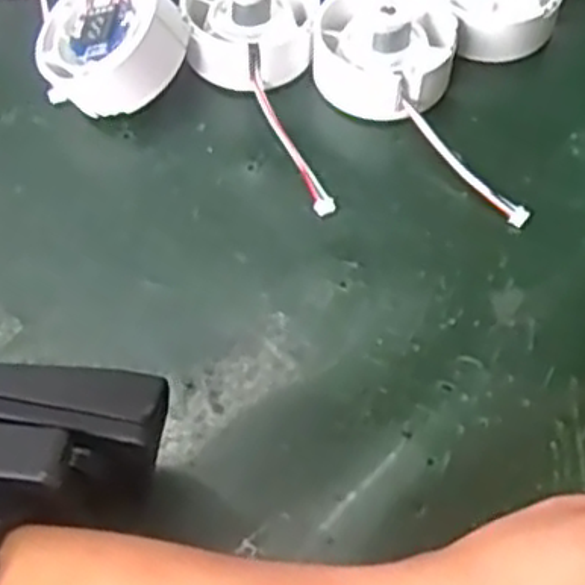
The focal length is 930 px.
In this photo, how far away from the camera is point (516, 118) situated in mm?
365

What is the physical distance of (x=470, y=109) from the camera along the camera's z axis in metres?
0.366

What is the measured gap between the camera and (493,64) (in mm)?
377

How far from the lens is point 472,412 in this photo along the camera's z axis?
0.293 metres

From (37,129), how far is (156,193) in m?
0.059

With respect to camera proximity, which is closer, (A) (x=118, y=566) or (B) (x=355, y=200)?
(A) (x=118, y=566)

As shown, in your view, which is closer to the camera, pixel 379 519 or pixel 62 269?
pixel 379 519

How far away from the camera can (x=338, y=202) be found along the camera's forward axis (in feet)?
1.123

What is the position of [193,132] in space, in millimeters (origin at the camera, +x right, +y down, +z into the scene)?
(-39, -62, 359)

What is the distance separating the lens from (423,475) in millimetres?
283

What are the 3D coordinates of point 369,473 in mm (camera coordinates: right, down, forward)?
(23, 54, 284)

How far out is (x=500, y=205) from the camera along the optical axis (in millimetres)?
338

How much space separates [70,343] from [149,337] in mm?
27

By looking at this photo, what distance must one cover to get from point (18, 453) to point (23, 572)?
0.030 metres

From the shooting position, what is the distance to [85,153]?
0.354 metres

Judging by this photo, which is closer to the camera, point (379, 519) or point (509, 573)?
point (509, 573)

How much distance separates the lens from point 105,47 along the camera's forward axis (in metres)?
0.340

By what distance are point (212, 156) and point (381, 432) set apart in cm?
12.7

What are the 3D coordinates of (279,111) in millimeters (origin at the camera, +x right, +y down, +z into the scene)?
(-5, -71, 364)

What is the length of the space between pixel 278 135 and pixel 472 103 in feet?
0.261

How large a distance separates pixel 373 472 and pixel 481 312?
68 millimetres

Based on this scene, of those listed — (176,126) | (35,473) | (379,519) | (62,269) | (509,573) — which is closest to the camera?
(509,573)

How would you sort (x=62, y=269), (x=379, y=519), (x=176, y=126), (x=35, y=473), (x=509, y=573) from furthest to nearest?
(x=176, y=126) → (x=62, y=269) → (x=379, y=519) → (x=35, y=473) → (x=509, y=573)
